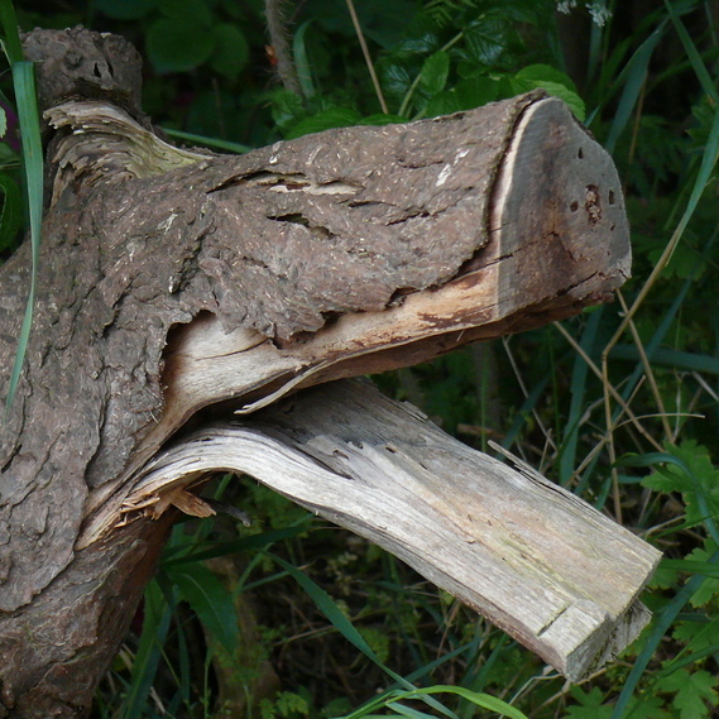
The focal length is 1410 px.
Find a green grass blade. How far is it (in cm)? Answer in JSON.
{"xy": [33, 199], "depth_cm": 60.8}
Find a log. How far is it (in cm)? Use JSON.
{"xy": [434, 513], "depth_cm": 59.9}
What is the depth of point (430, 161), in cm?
54.7
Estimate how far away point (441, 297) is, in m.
0.551
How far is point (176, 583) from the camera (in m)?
0.786
